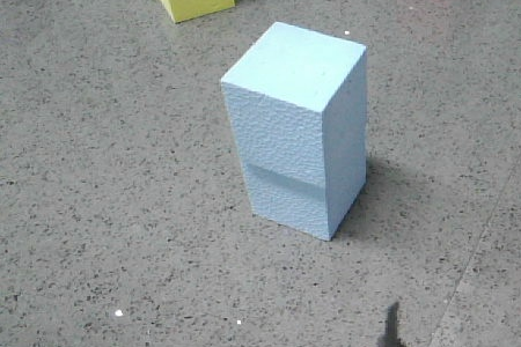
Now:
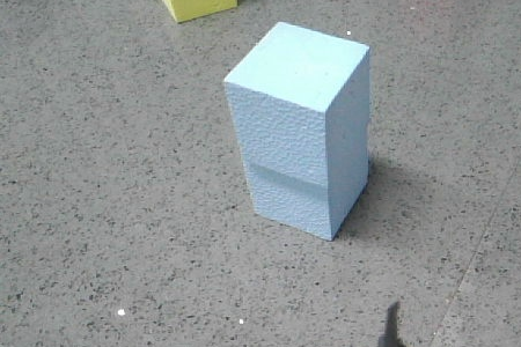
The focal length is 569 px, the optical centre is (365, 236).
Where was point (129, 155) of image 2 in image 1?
[126, 156]
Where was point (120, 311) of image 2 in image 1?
[118, 312]
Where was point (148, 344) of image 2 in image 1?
[146, 345]
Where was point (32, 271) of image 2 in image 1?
[30, 271]
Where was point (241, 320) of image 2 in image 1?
[239, 321]
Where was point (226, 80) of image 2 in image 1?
[223, 80]
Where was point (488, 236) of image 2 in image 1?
[486, 236]
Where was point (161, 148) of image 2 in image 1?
[159, 148]
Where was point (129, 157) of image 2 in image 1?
[126, 158]
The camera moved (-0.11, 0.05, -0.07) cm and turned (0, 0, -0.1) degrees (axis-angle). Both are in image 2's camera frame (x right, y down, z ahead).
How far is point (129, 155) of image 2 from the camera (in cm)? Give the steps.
In image 1: (126, 156)
Lens distortion: small
Corrected for the turn = (126, 156) rotated by (0, 0, 0.1) degrees = (126, 156)
Disparity in x = 126 − 129 = -3 px, too small to triangulate
Estimated depth ≈ 42.9 cm
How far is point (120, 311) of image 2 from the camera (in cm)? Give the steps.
In image 1: (118, 312)
Lens distortion: small
Corrected for the turn = (118, 312) rotated by (0, 0, 0.1) degrees = (118, 312)
Disparity in x = 118 − 120 = -2 px, too small to triangulate
Estimated depth ≈ 35.0 cm
